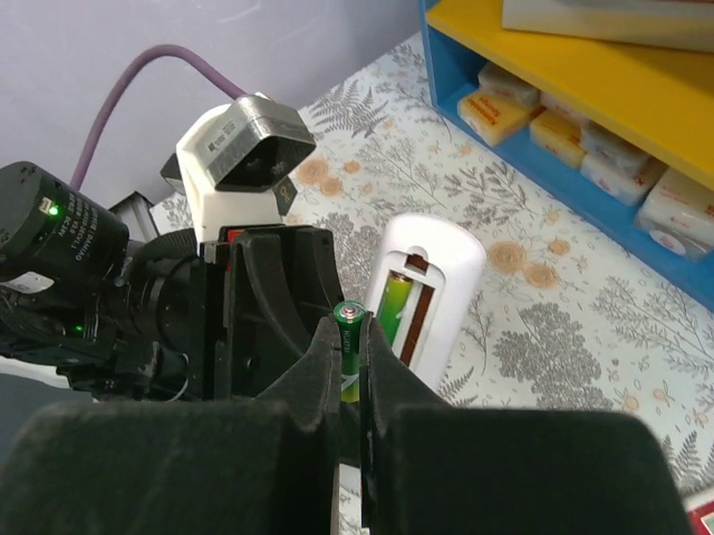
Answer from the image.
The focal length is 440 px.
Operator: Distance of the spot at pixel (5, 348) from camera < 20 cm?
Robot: nope
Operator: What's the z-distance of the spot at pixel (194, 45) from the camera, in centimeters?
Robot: I'd say 54.5 cm.
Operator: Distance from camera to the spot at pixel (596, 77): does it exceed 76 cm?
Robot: nope
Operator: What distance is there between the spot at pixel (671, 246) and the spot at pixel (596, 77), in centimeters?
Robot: Best guess: 17.5 cm.
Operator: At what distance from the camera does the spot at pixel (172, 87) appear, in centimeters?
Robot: Roughly 56.8 cm from the viewpoint.
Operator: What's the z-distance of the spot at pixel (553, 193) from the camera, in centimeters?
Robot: Somewhere near 48.4 cm.
